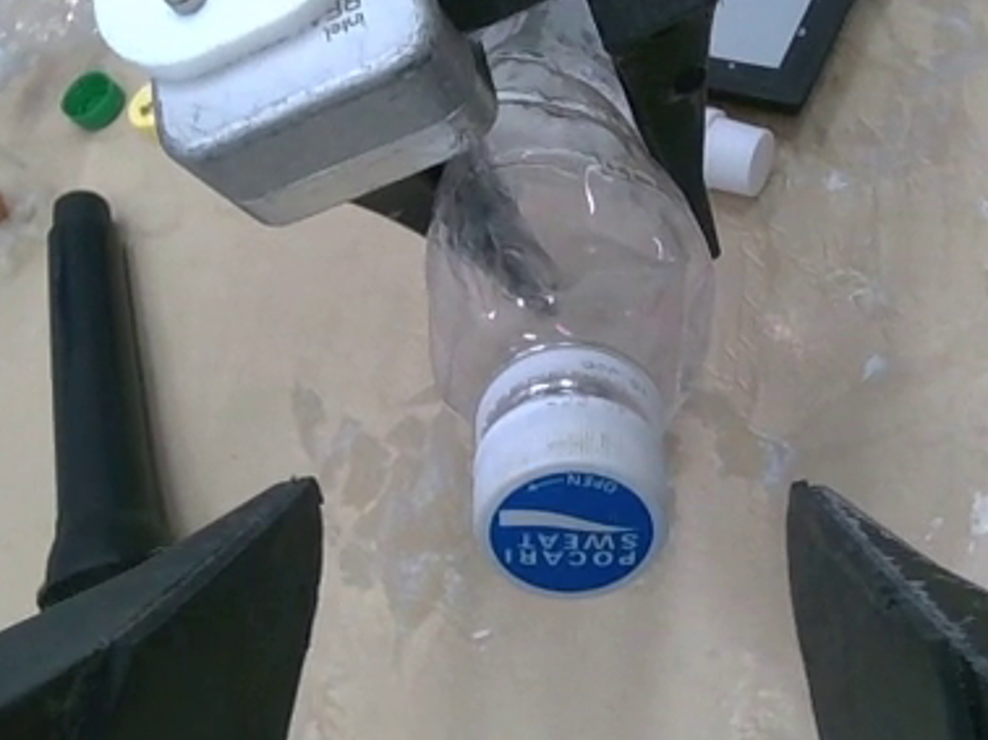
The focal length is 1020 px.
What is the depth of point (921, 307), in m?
0.350
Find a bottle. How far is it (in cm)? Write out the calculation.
Position in the image: (571, 265)
Edges: (432, 312), (711, 291)
Size in pixels = sqrt((711 - 432)^2 + (312 - 291)^2) = 280 px
Actual size ≈ 5.3 cm
Depth = focal length * actual size / size in pixels = 1020 * 5.3 / 280 = 19.3 cm
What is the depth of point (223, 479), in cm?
41.0
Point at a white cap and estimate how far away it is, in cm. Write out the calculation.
Position in the image: (571, 461)
Edges: (571, 349), (571, 594)
Size in pixels = 594 - 349 = 245 px
Actual size ≈ 3.9 cm
Depth = focal length * actual size / size in pixels = 1020 * 3.9 / 245 = 16.2 cm
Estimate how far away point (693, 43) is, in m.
0.203
